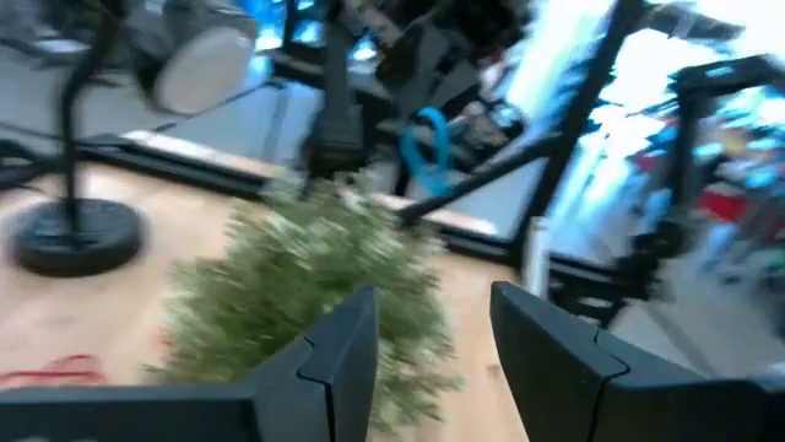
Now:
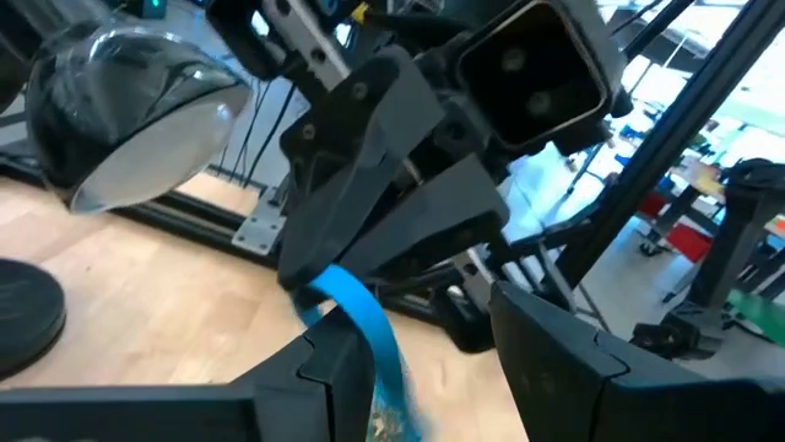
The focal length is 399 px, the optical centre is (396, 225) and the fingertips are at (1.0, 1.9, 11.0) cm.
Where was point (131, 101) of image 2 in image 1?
[183, 31]
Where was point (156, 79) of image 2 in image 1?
[199, 16]
